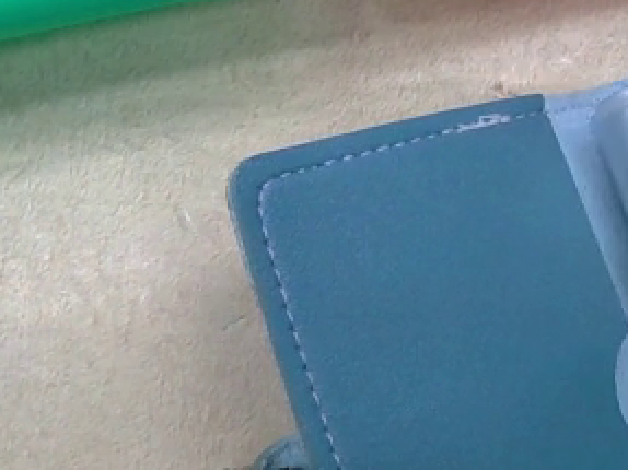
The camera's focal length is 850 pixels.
Q1. Distance of the spot at column 114, row 7 relative to the spot at column 187, row 285?
1. 3 inches
2. 2 inches
A1. 2.

Q2. For this image, is the spot at column 598, row 318 less than 7.3 inches away from the camera?
1. Yes
2. No
A2. 1.

Q3. Estimate the distance that separates the spot at column 447, row 250 and the spot at column 230, row 390.
1. 1 inch
2. 2 inches
A3. 2.

Q4. Give the depth of the spot at column 187, row 285 relative to the camera.
1. 10 inches
2. 6 inches
A4. 2.

Q5. Distance, the spot at column 598, row 318 to the spot at column 128, row 186?
1. 3 inches
2. 6 inches
A5. 1.

Q6. Does the spot at column 447, row 250 appear deeper in the image than the spot at column 230, row 390?
1. No
2. Yes
A6. 1.

